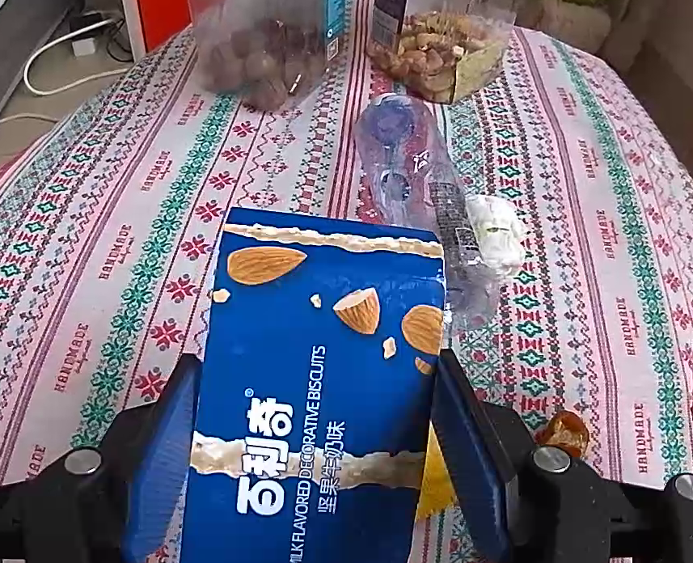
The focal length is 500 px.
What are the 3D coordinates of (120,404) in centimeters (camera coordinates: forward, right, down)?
(22.4, -11.1, 6.3)

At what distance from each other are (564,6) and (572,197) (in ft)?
2.226

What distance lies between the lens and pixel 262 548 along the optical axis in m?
0.101

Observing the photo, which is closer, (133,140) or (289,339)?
(289,339)

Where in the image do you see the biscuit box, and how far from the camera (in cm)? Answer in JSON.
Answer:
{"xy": [320, 419], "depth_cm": 10.9}

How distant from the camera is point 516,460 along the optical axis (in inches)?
3.19

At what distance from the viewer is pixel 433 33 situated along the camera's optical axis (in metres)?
0.333

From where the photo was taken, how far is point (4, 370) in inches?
8.78

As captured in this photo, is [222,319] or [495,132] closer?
[222,319]

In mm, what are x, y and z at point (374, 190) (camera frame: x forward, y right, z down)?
(310, 18, -57)

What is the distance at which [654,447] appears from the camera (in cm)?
23.0

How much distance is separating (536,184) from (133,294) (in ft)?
0.902

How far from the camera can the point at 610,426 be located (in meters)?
0.237

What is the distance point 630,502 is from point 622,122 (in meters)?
0.402

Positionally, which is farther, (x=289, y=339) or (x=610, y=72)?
(x=610, y=72)

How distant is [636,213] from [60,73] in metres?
0.959

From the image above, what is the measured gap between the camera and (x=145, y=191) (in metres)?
0.303

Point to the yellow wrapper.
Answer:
(437, 488)

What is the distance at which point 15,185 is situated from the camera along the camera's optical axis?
0.299 metres
